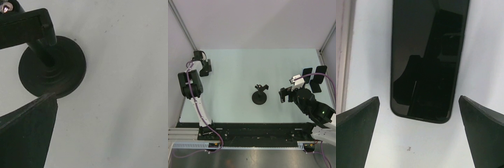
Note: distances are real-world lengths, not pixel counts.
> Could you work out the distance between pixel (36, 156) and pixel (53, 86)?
approx. 0.276 metres
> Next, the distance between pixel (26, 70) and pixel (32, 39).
approx. 0.163 metres
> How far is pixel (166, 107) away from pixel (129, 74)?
approx. 0.083 metres
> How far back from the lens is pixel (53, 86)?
approx. 0.397 metres
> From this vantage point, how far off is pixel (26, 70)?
approx. 0.416 metres
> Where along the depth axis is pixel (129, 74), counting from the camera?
approx. 0.396 metres
